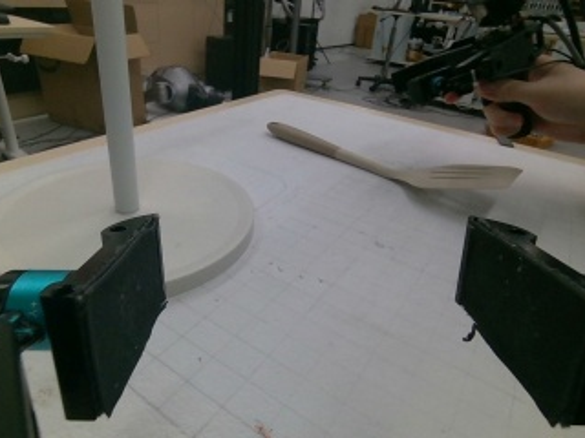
| the spatula at (397, 168) depth (from camera) | 482 mm |
| closer one (the point at (425, 110), the point at (527, 400)) | the point at (527, 400) |
| more distant of the point at (445, 28) / the point at (359, 134) | the point at (445, 28) |
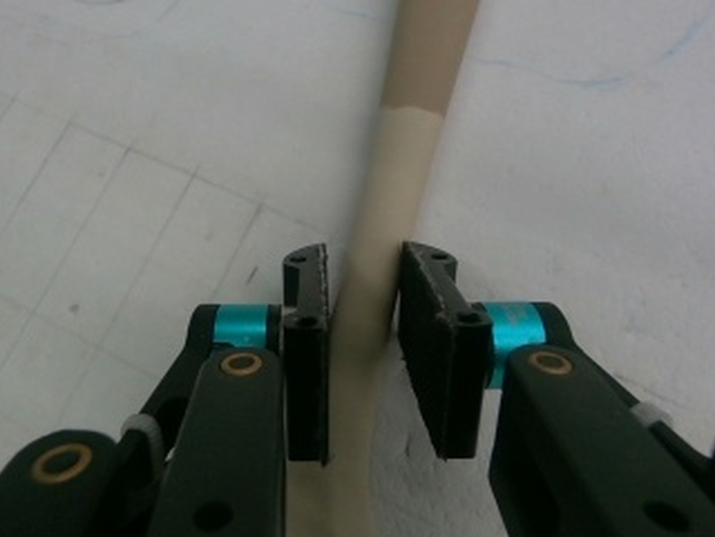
| the spatula at (412, 144) depth (from camera) | 117 mm |
| closer one (the point at (110, 43), the point at (441, 276)) | the point at (441, 276) |
